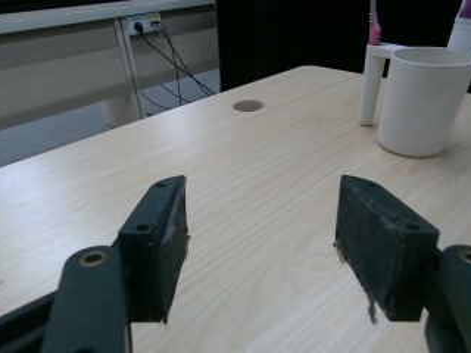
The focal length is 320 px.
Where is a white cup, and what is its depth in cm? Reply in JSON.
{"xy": [430, 71], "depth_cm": 28.2}
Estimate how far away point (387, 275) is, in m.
0.075
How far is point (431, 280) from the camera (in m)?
0.068
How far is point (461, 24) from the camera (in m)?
0.235
